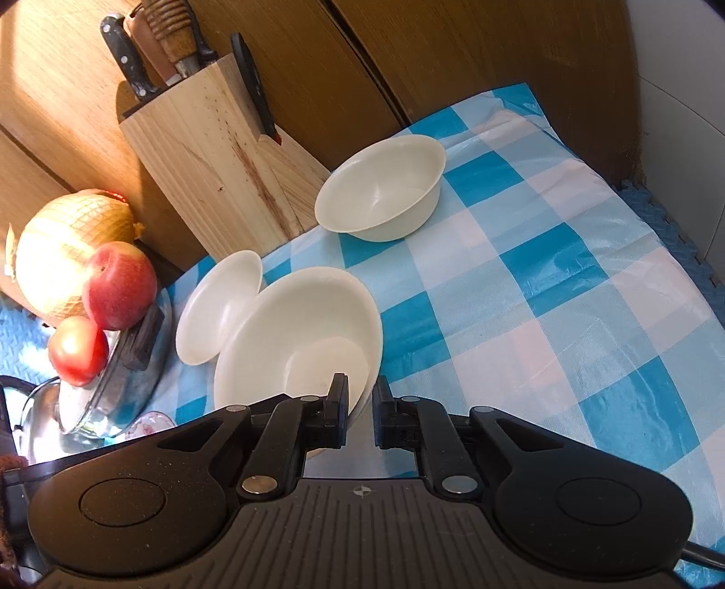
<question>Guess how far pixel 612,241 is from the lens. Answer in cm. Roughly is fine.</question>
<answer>Roughly 17 cm from the viewpoint.</answer>
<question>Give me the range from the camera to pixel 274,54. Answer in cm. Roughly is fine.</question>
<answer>It's 26 cm away.</answer>
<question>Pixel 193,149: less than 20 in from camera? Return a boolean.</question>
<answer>True</answer>
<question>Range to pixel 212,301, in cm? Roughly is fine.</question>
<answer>Roughly 32 cm from the viewpoint.</answer>
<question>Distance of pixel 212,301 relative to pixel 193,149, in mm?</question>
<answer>That's roughly 152 mm.</answer>
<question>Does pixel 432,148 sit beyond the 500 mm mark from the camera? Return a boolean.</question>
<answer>False</answer>
